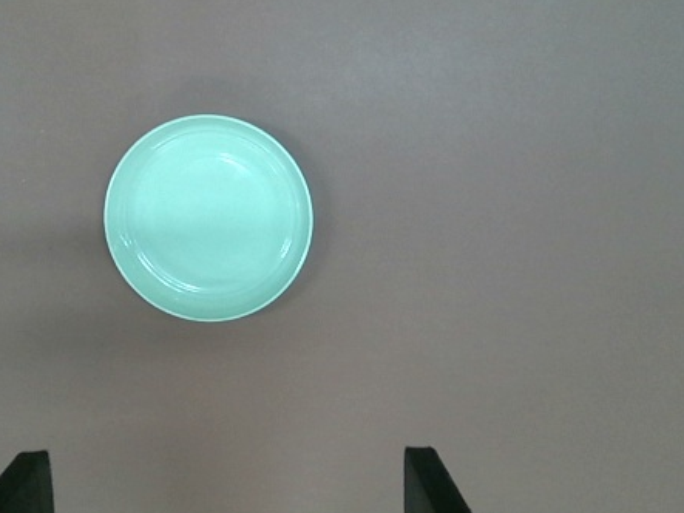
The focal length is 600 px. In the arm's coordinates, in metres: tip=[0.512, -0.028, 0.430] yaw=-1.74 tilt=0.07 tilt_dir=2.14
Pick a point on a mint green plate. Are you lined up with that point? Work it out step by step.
Mint green plate: at (207, 217)
Spot straight below the gripper: (273, 232)
Error right in the picture ≈ -0.065 m
Error up in the picture ≈ 0.015 m
Picture right, in the arm's axes = (cos(yaw), sin(yaw)) = (cos(-1.74), sin(-1.74)) = (-0.168, -0.986)
Picture up, in the arm's axes = (-sin(yaw), cos(yaw)) = (0.986, -0.168)
Move = error right · picture right + error up · picture up = -0.065 · (-0.168, -0.986) + 0.015 · (0.986, -0.168) = (0.026, 0.062) m
Goal = tip + move = (0.512, -0.028) + (0.026, 0.062) = (0.538, 0.034) m
Distance to move = √(0.026² + 0.062²) = 0.067 m
Lined up (within 0.02 m)? 0.067 ≥ 0.02, so no
